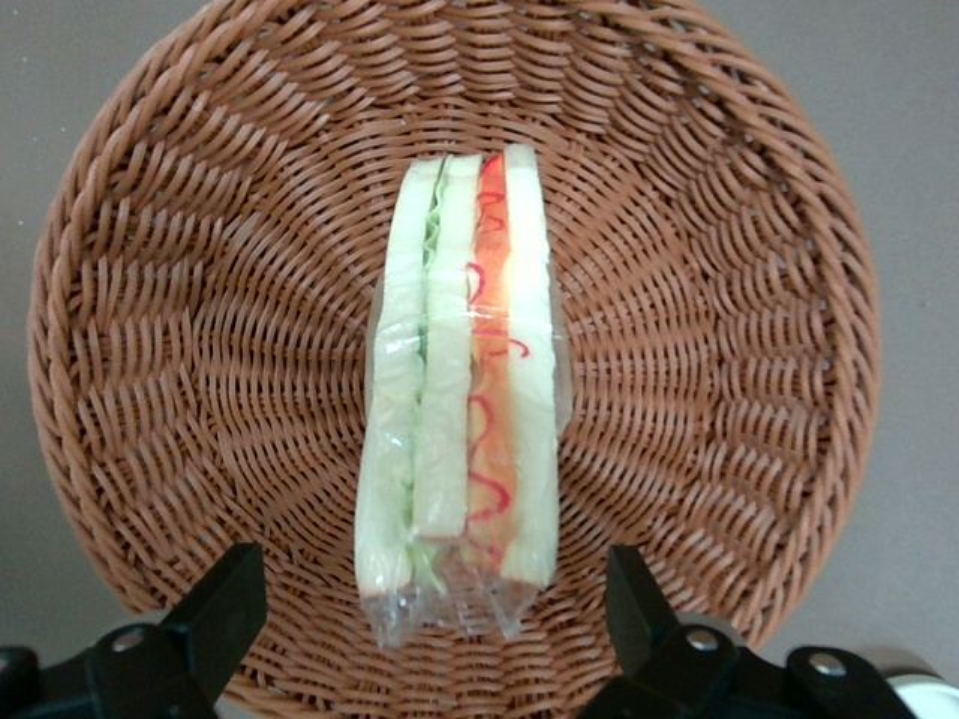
**Question:** Is the basket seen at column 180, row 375 inside 24 cm of the manipulator's finger tips?
**Answer:** Yes

